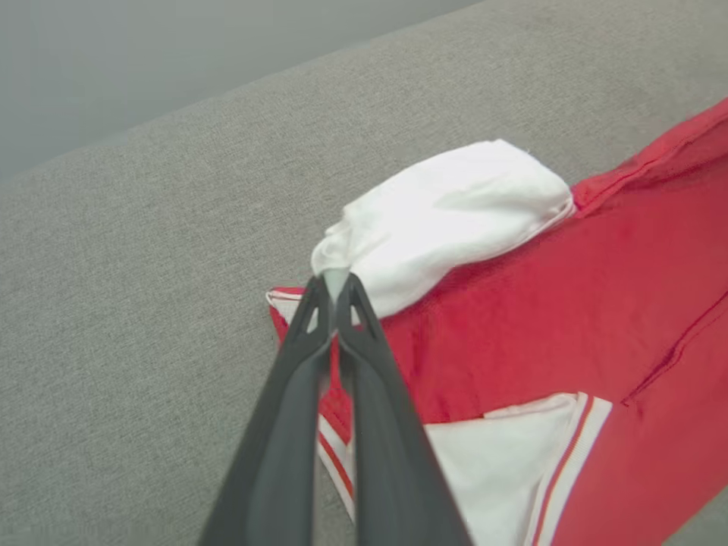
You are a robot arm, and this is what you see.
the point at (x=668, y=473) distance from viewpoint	8.2 inches
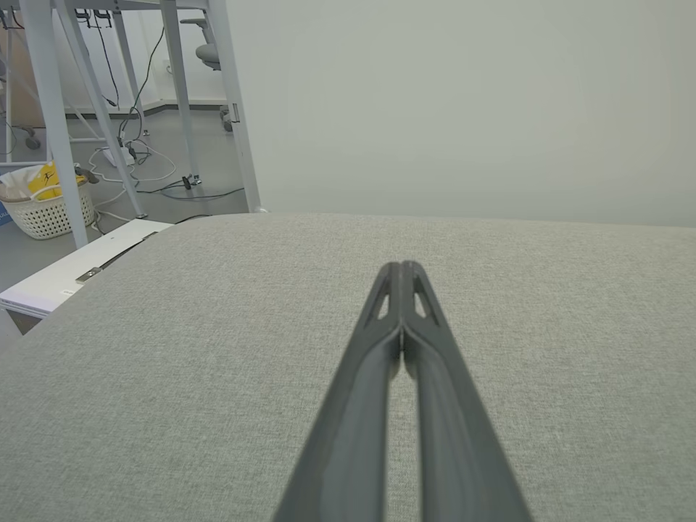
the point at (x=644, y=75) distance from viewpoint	19.4 inches
